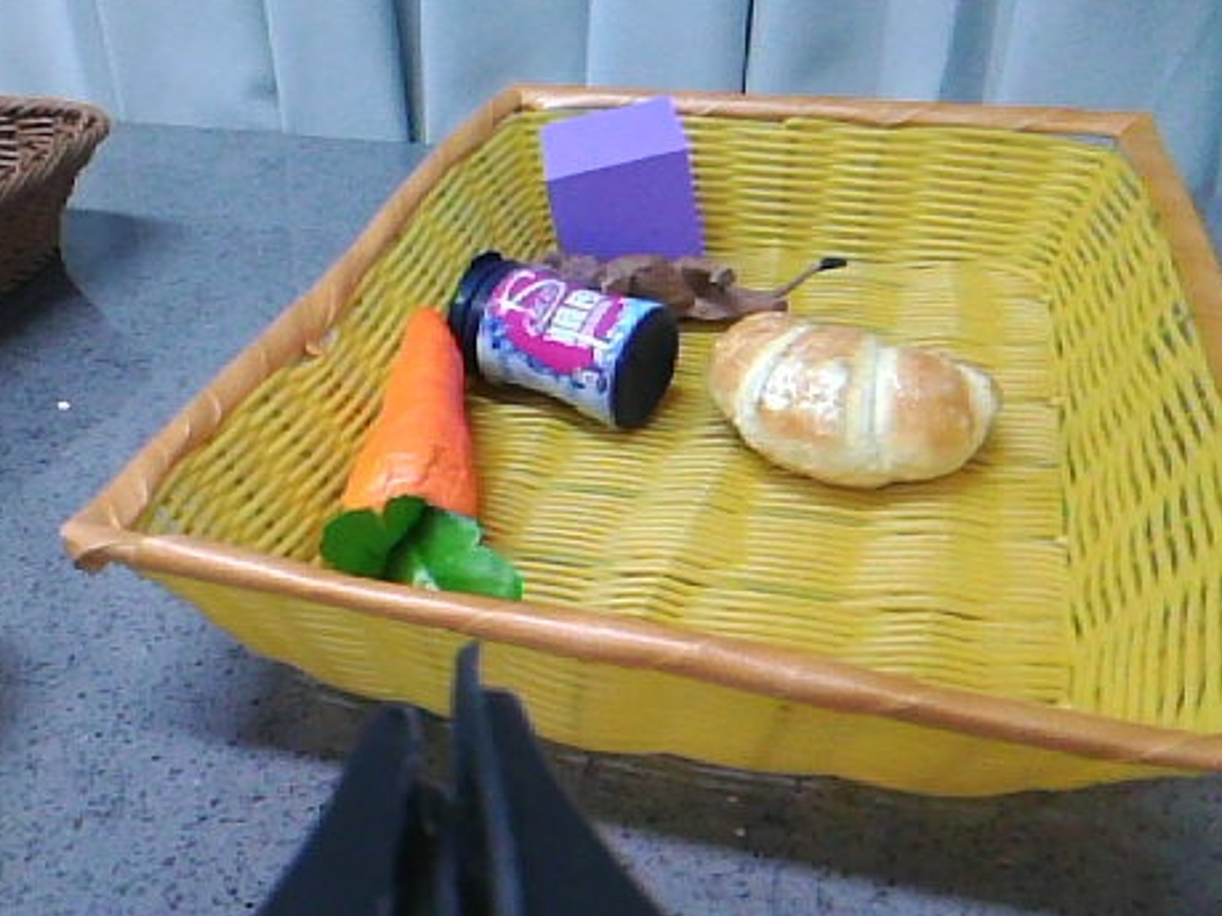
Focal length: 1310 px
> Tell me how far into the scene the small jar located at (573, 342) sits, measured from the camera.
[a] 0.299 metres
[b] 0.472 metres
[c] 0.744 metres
[b] 0.472 metres
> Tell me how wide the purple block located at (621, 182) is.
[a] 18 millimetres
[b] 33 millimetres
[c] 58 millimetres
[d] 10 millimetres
[c] 58 millimetres
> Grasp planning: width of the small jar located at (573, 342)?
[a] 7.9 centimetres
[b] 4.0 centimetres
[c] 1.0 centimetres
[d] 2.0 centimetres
[b] 4.0 centimetres
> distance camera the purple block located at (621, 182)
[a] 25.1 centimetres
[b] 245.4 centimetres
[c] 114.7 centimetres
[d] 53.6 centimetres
[d] 53.6 centimetres
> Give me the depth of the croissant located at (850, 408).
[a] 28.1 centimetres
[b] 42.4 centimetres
[b] 42.4 centimetres
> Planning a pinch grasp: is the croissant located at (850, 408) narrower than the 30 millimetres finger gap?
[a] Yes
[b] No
[b] No
